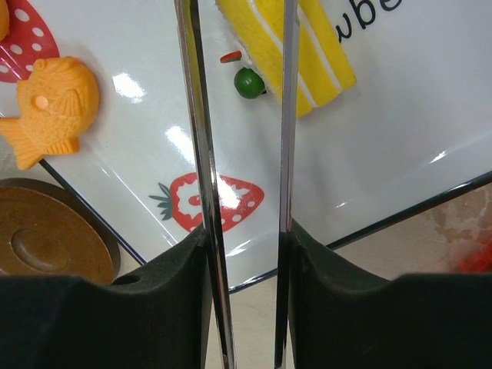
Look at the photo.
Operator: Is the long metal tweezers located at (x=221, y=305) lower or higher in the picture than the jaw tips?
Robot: Lower
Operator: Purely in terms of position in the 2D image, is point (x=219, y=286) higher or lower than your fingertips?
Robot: Lower
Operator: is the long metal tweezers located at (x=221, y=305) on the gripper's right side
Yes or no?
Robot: No
